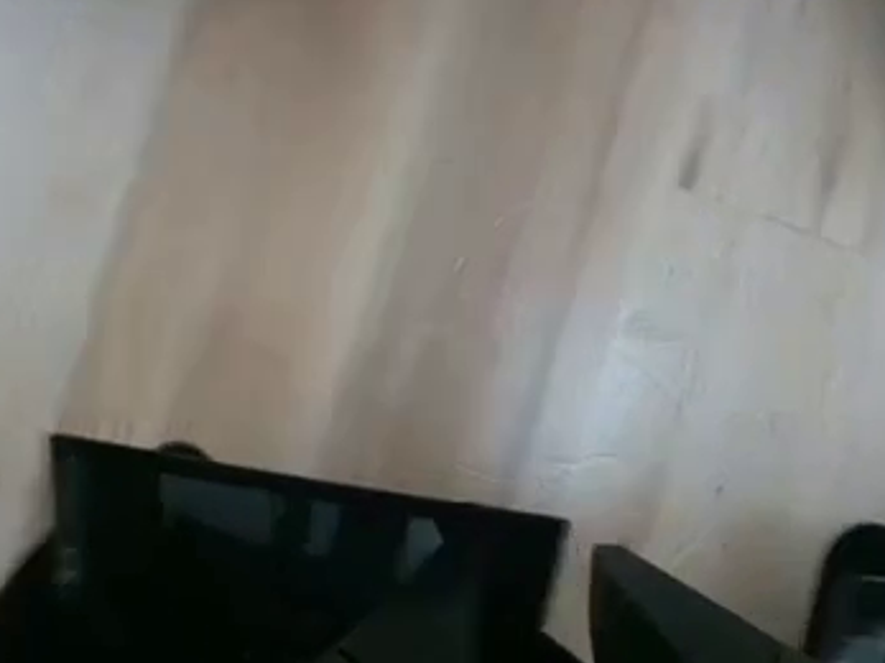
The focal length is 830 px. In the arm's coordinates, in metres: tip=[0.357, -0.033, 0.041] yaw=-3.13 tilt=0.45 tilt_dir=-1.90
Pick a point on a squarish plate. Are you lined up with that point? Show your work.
Squarish plate: at (279, 597)
Spot straight below the gripper: (488, 557)
Gap right in the image ≈ -0.034 m
Gap up in the image ≈ -0.006 m
Image right, in the arm's axes = (cos(yaw), sin(yaw)) = (cos(-3.13), sin(-3.13)) = (-1.000, -0.012)
Image up, in the arm's axes = (-sin(yaw), cos(yaw)) = (0.012, -1.000)
Move = gap right × image right + gap up × image up = -0.034 × (-1.000, -0.012) + (-0.006) × (0.012, -1.000) = (0.034, 0.006) m
New position = tip + move = (0.357, -0.033) + (0.034, 0.006) = (0.391, -0.027) m
Distance to move = √(0.034² + 0.006²) = 0.035 m
Lined up (within 0.02 m)? 0.035 ≥ 0.02, so no
